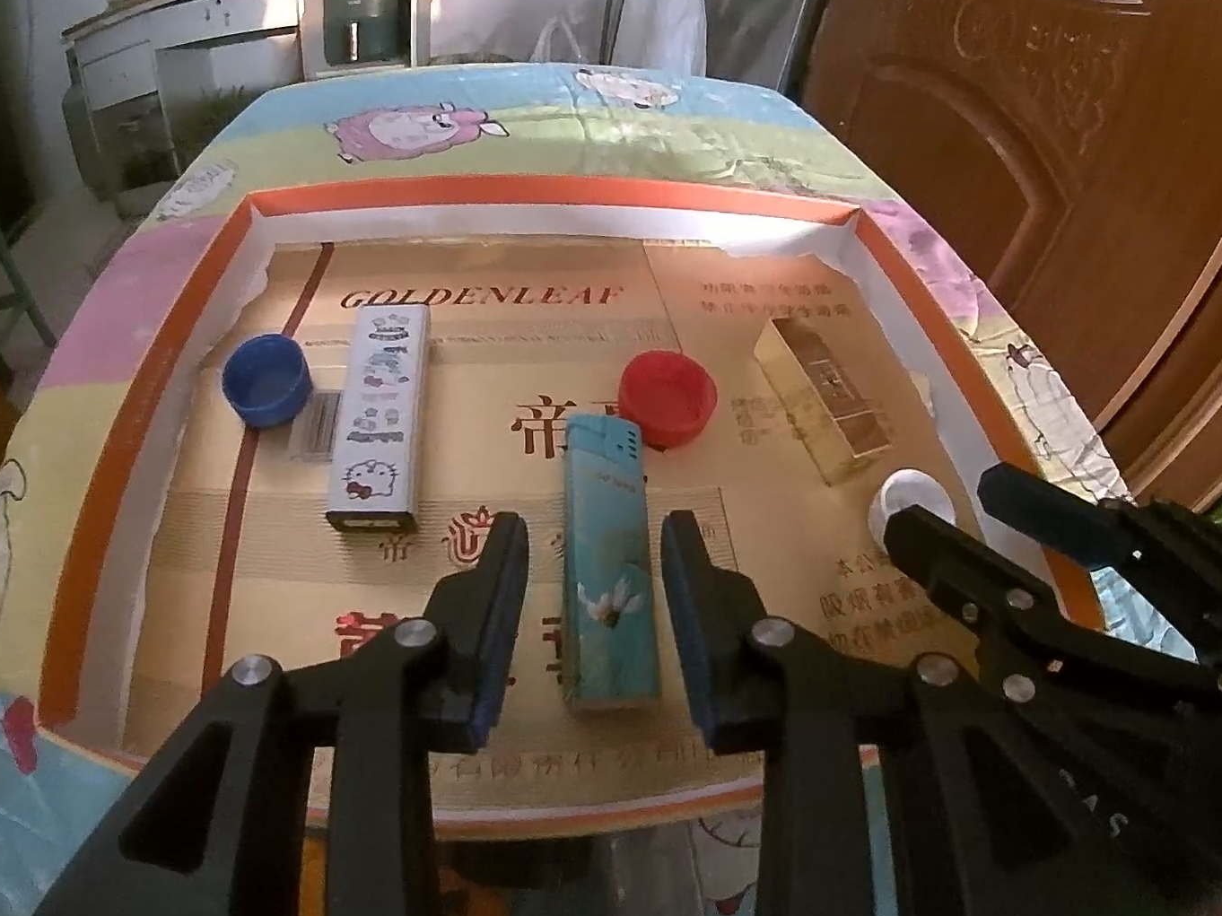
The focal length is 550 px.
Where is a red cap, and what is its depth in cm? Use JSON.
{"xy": [667, 392], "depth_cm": 17.0}
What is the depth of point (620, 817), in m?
0.078
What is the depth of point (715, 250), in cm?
25.4
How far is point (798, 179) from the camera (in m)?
0.344
